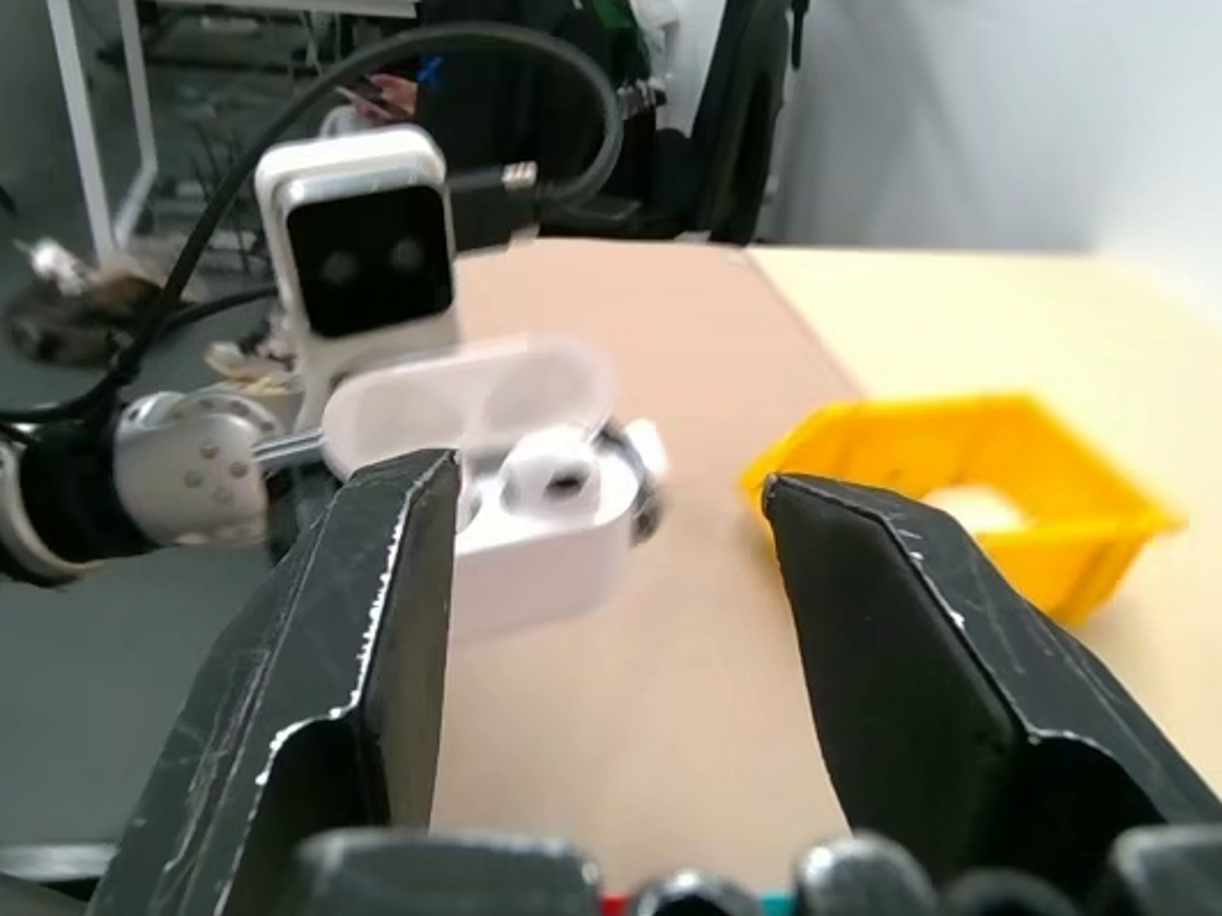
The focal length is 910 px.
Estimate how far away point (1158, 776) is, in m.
0.057
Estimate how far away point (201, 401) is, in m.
0.312
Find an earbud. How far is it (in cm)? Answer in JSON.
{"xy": [551, 468], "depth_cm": 15.0}
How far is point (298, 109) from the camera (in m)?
0.250
